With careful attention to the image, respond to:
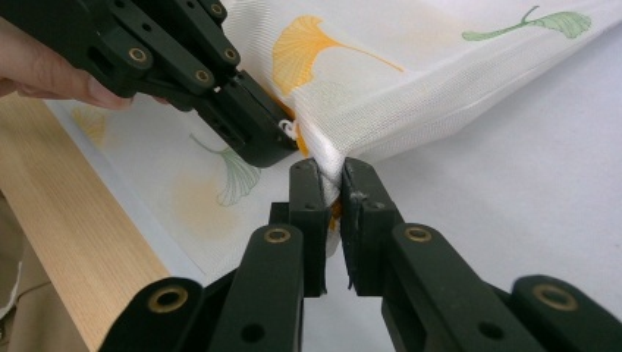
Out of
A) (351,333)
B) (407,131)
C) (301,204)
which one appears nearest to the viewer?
(301,204)

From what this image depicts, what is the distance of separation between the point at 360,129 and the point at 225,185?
106 millimetres

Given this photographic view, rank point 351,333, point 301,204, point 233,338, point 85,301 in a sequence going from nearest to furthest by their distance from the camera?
point 233,338, point 301,204, point 351,333, point 85,301

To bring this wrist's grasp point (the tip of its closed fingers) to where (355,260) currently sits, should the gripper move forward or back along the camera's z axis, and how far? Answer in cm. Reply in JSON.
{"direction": "back", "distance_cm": 3.2}

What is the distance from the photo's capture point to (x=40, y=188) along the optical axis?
0.233m

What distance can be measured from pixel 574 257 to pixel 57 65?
0.753 ft

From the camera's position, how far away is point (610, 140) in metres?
0.159

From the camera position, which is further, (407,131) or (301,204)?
(407,131)

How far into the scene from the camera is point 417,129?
131 millimetres

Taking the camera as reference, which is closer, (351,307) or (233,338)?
(233,338)

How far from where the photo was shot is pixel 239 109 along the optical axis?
129 mm

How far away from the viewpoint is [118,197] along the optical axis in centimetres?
20.3

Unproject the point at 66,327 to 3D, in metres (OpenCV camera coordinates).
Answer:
(-0.153, 0.096, 0.199)

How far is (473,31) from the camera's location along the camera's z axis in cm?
19.7

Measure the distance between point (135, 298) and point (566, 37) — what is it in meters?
0.217

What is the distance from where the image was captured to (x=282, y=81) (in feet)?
0.485

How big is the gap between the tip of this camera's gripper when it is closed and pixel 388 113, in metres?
0.035

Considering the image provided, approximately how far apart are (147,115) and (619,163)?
0.275 m

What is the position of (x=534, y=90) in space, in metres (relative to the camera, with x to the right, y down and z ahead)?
(0.125, -0.047, 0.176)

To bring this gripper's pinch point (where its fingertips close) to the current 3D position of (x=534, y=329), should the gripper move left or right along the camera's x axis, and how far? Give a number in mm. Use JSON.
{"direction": "right", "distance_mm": 30}

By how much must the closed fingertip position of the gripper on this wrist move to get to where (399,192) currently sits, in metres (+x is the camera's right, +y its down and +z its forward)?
(0.038, 0.003, 0.056)

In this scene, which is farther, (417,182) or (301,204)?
(417,182)

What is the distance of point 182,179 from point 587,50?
0.811ft

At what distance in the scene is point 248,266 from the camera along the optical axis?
0.062 m

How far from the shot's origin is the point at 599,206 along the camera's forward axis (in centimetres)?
15.0

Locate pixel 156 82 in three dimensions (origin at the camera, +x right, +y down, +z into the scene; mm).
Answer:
(-54, -32, 110)

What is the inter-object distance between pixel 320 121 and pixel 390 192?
0.245 ft
